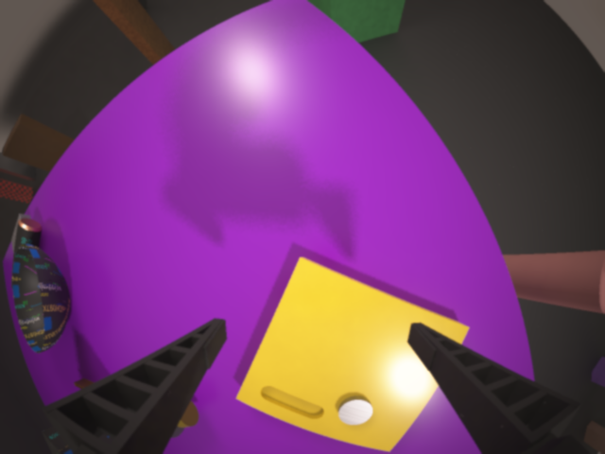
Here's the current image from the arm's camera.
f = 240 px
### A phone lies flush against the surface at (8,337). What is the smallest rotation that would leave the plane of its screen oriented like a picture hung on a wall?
0°

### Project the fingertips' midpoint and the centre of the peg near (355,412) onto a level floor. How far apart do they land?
9 centimeters

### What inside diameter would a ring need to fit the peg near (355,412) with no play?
3 centimeters

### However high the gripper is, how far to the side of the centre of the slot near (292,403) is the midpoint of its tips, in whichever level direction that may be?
9 centimeters

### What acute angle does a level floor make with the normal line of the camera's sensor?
81°

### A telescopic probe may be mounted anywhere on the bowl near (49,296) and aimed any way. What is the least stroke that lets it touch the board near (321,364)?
25 centimeters

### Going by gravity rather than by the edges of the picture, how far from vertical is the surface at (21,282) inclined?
14°

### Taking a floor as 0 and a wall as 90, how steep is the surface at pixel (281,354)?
0°

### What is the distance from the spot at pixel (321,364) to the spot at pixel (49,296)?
32 centimeters

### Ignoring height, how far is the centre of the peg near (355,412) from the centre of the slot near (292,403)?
5 centimeters

